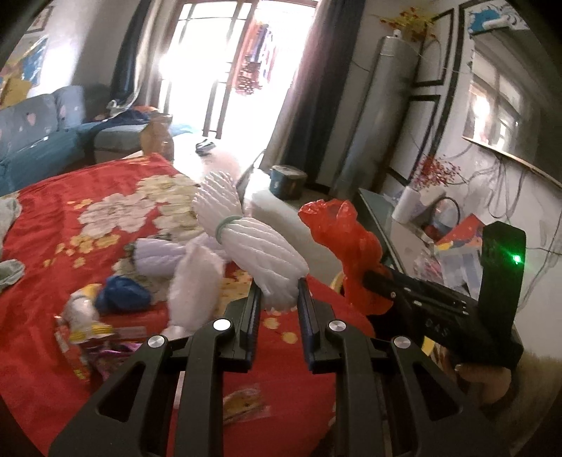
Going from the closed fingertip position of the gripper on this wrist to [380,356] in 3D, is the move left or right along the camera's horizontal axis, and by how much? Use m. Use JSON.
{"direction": "right", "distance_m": 0.037}

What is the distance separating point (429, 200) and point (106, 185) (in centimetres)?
140.0

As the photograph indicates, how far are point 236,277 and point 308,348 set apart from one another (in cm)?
22.6

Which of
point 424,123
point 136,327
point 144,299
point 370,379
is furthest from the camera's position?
point 424,123

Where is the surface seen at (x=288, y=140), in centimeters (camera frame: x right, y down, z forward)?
(8.4, -84.9, 191.2)

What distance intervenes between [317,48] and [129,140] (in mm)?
1774

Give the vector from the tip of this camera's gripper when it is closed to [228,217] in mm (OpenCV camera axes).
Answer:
(-34, -44, 12)

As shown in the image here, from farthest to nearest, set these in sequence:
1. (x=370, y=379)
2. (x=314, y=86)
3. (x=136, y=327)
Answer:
(x=314, y=86) → (x=136, y=327) → (x=370, y=379)

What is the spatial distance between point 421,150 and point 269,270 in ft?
5.41

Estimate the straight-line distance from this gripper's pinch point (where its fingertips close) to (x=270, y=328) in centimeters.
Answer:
12.7

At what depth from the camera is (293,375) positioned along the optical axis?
186 millimetres

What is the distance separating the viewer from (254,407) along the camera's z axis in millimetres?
148

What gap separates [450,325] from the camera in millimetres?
103

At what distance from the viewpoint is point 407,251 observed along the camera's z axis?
0.78m

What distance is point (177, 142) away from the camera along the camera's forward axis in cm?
127.2

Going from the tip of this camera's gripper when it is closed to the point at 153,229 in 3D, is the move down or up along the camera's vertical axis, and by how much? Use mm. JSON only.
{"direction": "up", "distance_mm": 38}

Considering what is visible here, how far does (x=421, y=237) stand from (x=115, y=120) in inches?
102.74

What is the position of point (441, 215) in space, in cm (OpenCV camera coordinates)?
(87.4, -8.3, 92.9)

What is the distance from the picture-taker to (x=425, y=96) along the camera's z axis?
3.856ft

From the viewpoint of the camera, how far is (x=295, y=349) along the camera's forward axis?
0.21 m

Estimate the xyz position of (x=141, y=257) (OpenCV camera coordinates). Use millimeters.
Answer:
(-164, 31, 216)

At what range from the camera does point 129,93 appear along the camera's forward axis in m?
1.59

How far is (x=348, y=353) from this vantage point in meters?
0.06

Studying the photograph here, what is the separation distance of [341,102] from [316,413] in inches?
84.20

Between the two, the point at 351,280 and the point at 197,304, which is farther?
the point at 351,280

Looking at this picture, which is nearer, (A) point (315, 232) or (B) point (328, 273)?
(A) point (315, 232)

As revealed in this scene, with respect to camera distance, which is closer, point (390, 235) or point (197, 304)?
point (197, 304)
